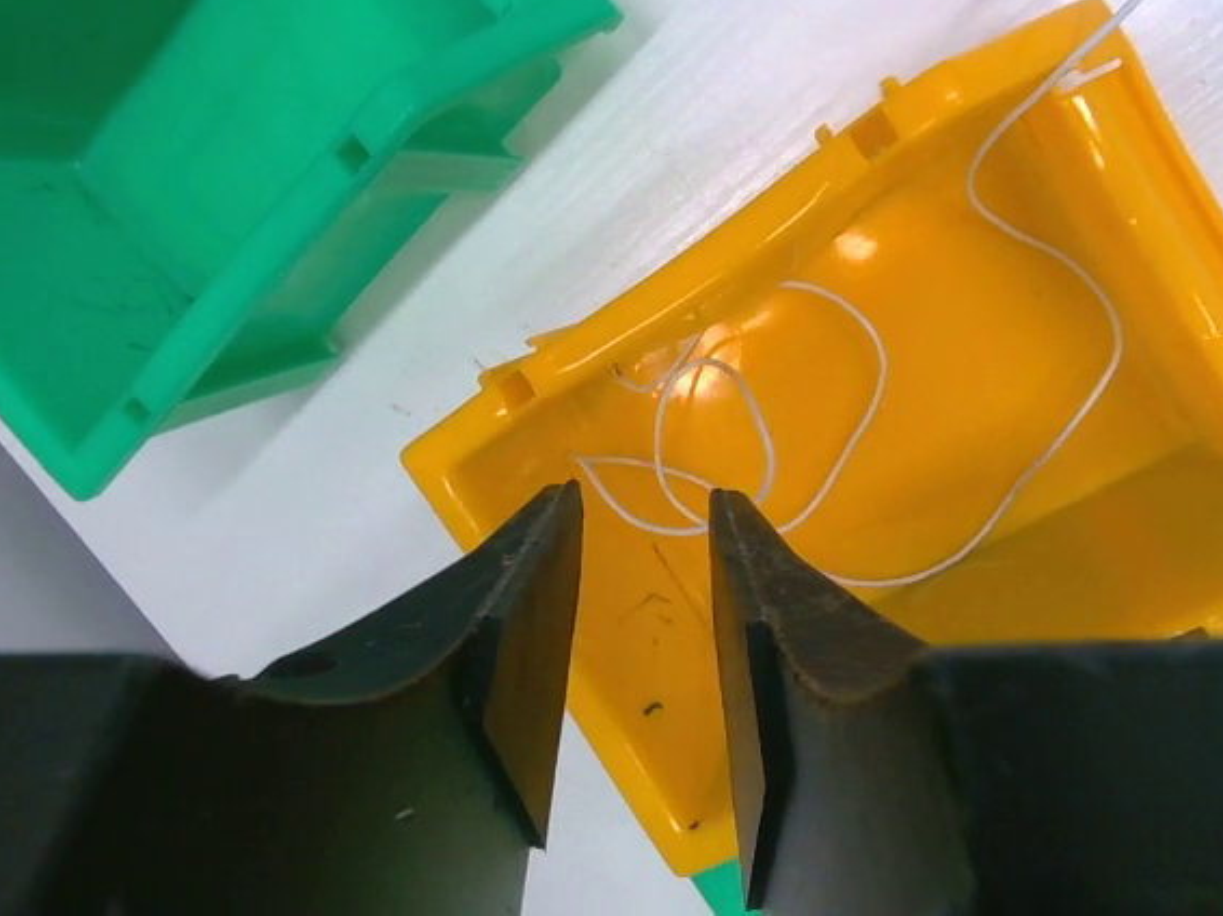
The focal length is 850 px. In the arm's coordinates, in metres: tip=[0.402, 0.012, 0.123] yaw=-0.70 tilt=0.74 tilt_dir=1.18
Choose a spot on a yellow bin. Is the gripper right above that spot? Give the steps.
Yellow bin: at (1191, 510)
Going straight down, the gripper lands at: (748, 400)
Gap right in the picture: about 0.108 m
Gap up in the picture: about -0.015 m
Picture right, in the arm's axes = (cos(yaw), sin(yaw)) = (cos(-0.70), sin(-0.70)) = (0.765, -0.644)
Picture up, in the arm's axes = (-sin(yaw), cos(yaw)) = (0.644, 0.765)
Move = gap right * picture right + gap up * picture up = 0.108 * (0.765, -0.644) + (-0.015) * (0.644, 0.765) = (0.073, -0.081) m
New position = tip + move = (0.402, 0.012) + (0.073, -0.081) = (0.475, -0.069) m
Length of the move = sqrt(0.073^2 + (-0.081)^2) = 0.109 m
Lined up (within 0.02 m)? 0.109 >= 0.02, so no
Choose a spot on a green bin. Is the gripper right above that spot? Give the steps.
Green bin: at (245, 78)
Going straight down, the gripper lands at: (748, 400)
Gap right in the picture: about -0.156 m
Gap up in the picture: about 0.096 m
Picture right, in the arm's axes = (cos(yaw), sin(yaw)) = (cos(-0.70), sin(-0.70)) = (0.765, -0.644)
Picture up, in the arm's axes = (-sin(yaw), cos(yaw)) = (0.644, 0.765)
Move = gap right * picture right + gap up * picture up = -0.156 * (0.765, -0.644) + 0.096 * (0.644, 0.765) = (-0.058, 0.174) m
New position = tip + move = (0.402, 0.012) + (-0.058, 0.174) = (0.344, 0.186) m
Length of the move = sqrt((-0.058)^2 + 0.174^2) = 0.183 m
Lined up (within 0.02 m)? 0.183 >= 0.02, so no
